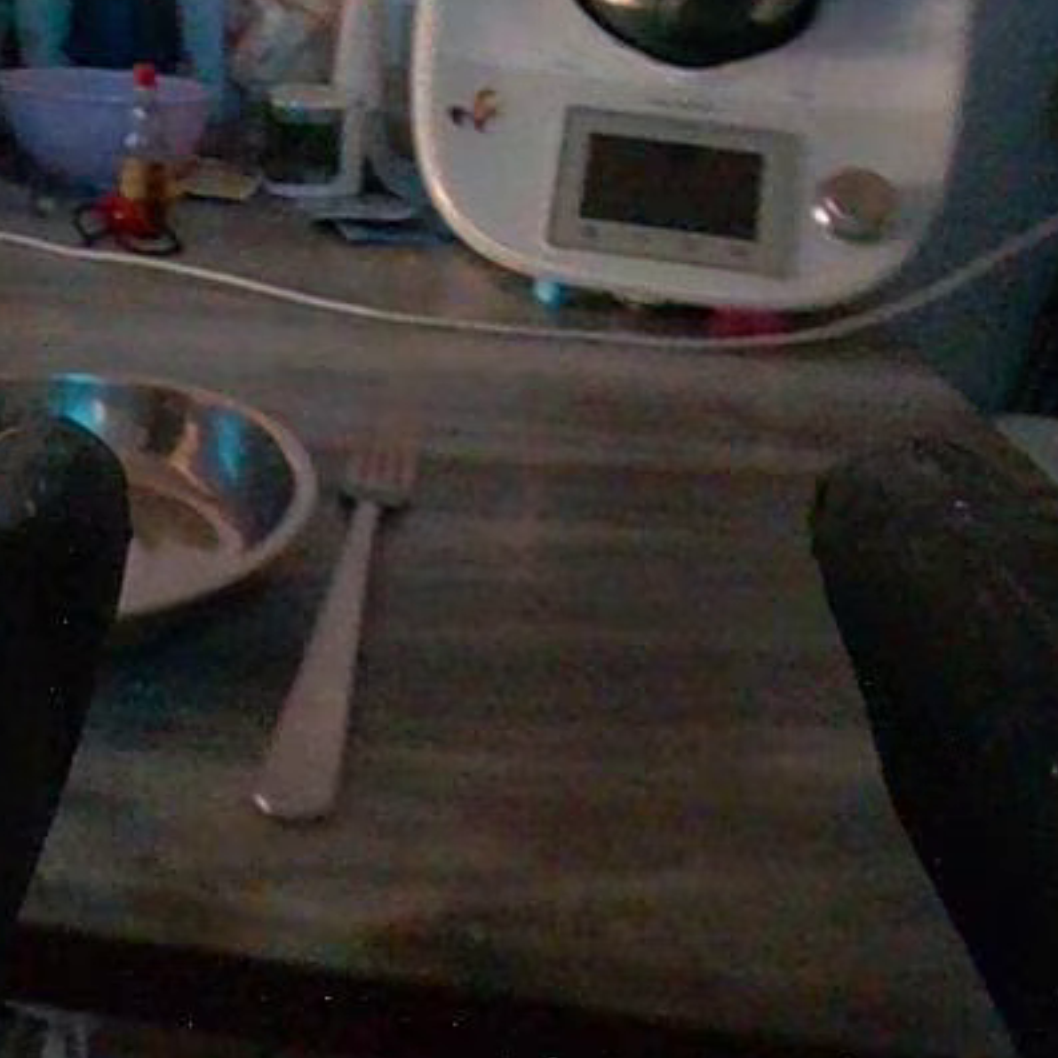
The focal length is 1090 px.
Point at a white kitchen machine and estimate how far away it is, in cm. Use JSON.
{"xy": [736, 89], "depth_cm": 56.0}
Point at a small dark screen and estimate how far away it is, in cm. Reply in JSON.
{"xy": [667, 187], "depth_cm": 54.5}
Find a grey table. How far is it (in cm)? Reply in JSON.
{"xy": [656, 726], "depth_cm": 24.5}
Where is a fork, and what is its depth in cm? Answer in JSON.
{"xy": [329, 659], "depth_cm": 25.5}
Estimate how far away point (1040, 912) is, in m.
0.07
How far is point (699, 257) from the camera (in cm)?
53.2
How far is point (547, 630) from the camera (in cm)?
27.7
